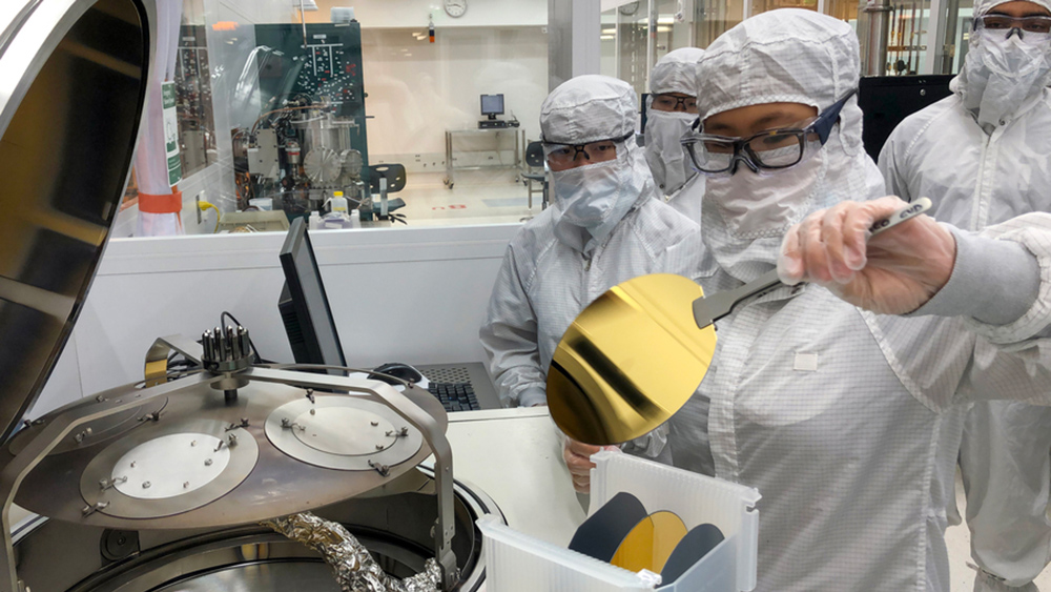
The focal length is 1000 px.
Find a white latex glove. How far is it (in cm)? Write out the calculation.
Pixel: (874, 263)
Edges: (782, 246), (952, 265)
Apparent size = √((952 − 782)² + (265 − 246)²) = 171 px
Actual size ≈ 14.2 cm
Depth = focal length × actual size / apparent size = 1000 × 14.2 / 171 = 83.0 cm
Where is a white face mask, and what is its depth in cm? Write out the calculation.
Pixel: (765, 198)
Edges: (719, 211), (823, 179)
Apparent size = √((823 − 719)² + (211 − 179)²) = 109 px
Actual size ≈ 12.4 cm
Depth = focal length × actual size / apparent size = 1000 × 12.4 / 109 = 113.8 cm
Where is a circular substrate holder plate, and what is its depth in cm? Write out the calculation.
Pixel: (168, 468)
Edges: (80, 489), (256, 447)
Apparent size = √((256 − 80)² + (489 − 447)²) = 181 px
Actual size ≈ 17.6 cm
Depth = focal length × actual size / apparent size = 1000 × 17.6 / 181 = 97.2 cm
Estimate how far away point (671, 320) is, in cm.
98.7
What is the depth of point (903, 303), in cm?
85.7
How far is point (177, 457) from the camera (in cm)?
97.9
